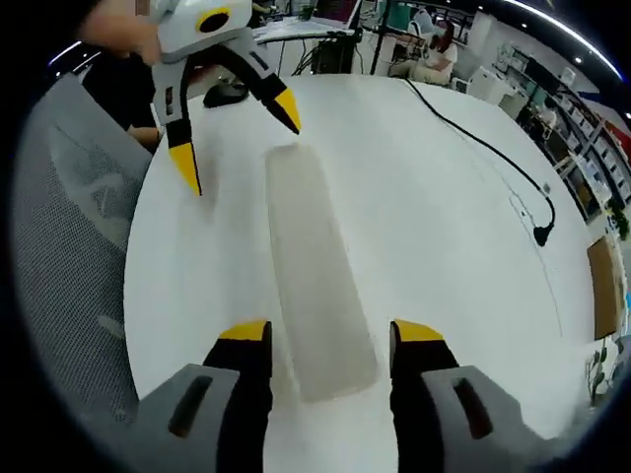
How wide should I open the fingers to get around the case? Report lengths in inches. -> I'd say 2.6 inches.
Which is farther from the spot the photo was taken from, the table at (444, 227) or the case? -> The table is farther.
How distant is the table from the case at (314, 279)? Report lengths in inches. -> Straight line: 6.2 inches.
